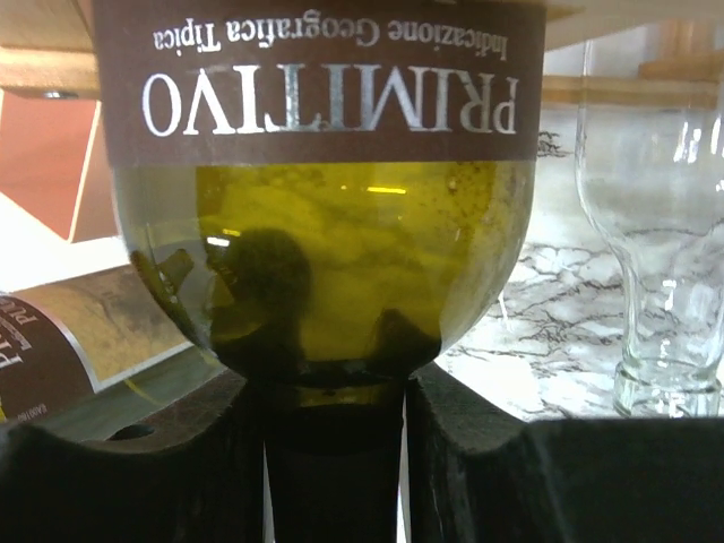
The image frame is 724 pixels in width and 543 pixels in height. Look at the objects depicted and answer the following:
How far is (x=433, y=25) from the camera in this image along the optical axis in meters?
0.067

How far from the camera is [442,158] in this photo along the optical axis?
73 mm

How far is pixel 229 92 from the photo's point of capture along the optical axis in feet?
0.221

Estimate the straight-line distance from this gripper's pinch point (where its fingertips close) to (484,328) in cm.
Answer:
12.3

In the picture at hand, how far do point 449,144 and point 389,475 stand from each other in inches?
2.79

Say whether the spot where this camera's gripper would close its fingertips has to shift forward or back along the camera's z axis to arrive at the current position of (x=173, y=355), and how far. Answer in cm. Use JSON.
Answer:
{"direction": "forward", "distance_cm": 4.4}

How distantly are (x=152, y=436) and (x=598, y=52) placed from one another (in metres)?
0.217

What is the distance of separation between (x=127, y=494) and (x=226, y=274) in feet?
0.116

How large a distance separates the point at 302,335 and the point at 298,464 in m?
0.036

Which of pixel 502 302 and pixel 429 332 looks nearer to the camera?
pixel 429 332

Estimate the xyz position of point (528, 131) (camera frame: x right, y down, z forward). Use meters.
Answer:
(0.029, -0.024, 0.086)

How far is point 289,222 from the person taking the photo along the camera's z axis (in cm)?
7.1

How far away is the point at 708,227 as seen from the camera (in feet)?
0.668

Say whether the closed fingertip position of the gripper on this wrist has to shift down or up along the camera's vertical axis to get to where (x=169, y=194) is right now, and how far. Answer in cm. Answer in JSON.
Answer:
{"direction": "up", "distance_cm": 3.2}

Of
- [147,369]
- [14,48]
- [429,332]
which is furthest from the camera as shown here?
[147,369]

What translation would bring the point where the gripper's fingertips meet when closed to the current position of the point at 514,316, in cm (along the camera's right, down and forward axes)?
(8.1, 0.2, 9.4)

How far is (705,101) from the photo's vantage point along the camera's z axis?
0.195 m

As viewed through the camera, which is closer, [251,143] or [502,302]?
[251,143]

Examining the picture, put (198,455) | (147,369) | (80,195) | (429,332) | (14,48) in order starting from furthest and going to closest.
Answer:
(80,195), (147,369), (14,48), (429,332), (198,455)

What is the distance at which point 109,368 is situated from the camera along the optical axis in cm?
16.6

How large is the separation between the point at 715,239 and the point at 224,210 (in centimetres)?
21.3

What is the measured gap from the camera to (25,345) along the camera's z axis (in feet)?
0.485

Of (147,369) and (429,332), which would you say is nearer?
(429,332)

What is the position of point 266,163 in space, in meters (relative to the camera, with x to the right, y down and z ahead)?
(-0.013, -0.015, 0.069)

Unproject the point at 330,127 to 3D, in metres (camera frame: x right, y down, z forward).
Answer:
(-0.004, -0.020, 0.068)

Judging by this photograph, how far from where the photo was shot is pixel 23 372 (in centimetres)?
14.3

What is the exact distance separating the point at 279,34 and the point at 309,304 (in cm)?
3.8
